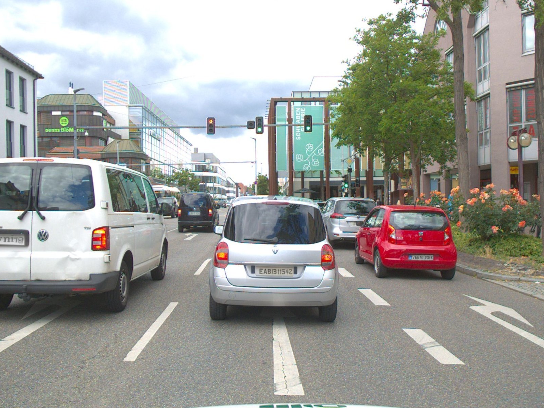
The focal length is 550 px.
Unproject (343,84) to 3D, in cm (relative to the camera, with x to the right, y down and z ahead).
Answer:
(406, -647, 3113)

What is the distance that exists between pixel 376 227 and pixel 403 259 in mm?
1165

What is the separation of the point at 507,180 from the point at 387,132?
10.8 m

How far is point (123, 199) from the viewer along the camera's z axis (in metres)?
7.80

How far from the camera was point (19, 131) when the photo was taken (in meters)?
37.4

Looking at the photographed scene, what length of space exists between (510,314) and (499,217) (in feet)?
23.7

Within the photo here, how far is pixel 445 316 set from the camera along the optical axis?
7.61 m

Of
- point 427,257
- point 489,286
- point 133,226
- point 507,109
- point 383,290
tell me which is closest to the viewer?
point 133,226

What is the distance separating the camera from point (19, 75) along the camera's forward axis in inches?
1478

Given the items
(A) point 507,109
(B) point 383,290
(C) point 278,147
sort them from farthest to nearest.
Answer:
1. (C) point 278,147
2. (A) point 507,109
3. (B) point 383,290

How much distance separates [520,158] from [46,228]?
18.4m

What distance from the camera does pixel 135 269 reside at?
26.0 feet

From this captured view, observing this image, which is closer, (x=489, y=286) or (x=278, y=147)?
(x=489, y=286)

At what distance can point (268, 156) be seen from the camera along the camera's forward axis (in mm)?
78534

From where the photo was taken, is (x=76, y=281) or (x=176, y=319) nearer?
(x=76, y=281)

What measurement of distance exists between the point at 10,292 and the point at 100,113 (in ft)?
253

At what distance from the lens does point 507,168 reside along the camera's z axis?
29.4 m

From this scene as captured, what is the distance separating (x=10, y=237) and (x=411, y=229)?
7.49 meters

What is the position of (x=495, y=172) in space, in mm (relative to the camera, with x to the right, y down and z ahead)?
(12163, -1616, 29806)

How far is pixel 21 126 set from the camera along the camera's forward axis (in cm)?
3812

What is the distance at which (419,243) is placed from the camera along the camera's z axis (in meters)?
11.0

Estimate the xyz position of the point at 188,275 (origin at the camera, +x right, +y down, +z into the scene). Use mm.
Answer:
(-1670, 1369, 11001)

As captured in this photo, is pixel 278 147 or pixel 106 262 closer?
pixel 106 262
